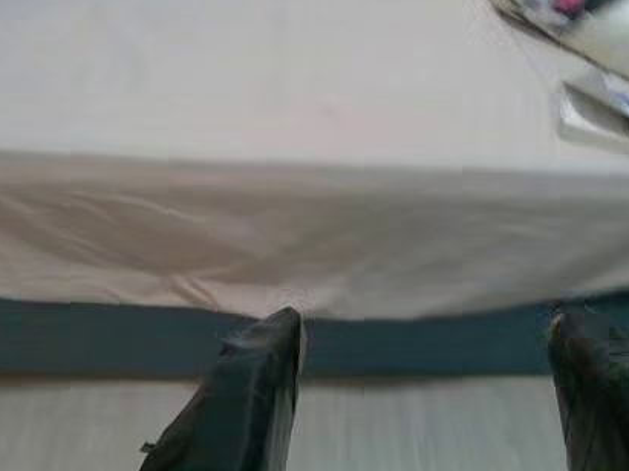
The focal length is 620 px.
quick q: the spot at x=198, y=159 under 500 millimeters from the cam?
no
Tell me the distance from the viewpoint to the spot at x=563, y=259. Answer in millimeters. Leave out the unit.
791
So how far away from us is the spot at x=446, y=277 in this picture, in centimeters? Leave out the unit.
80.0
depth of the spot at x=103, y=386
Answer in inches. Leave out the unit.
38.4
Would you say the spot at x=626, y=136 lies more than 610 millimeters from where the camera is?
yes
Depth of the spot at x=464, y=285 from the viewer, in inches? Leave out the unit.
31.8
